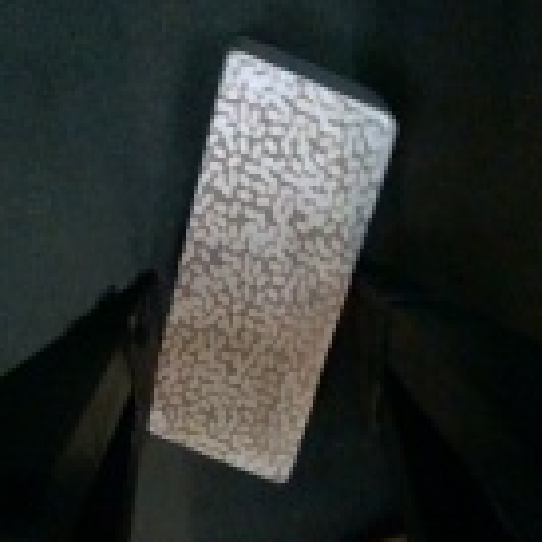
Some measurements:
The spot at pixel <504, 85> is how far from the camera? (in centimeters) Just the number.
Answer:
15.2
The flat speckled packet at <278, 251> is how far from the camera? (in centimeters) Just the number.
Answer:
14.2
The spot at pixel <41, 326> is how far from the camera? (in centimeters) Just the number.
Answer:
18.0
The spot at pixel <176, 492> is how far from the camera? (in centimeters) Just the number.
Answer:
19.4
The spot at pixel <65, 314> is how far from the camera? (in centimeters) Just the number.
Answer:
17.8
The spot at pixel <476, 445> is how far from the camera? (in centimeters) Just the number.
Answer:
9.0
